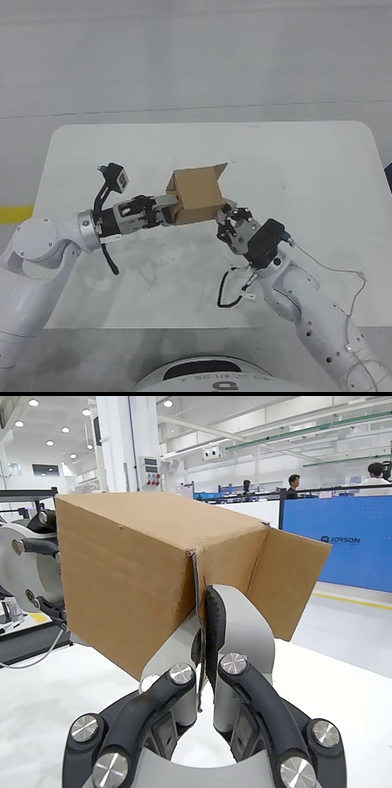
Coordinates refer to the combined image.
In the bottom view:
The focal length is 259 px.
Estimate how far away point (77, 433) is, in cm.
552.7
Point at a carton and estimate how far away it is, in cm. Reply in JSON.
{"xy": [123, 571], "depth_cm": 11.6}
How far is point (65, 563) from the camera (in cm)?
13.1
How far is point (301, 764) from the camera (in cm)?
6.0
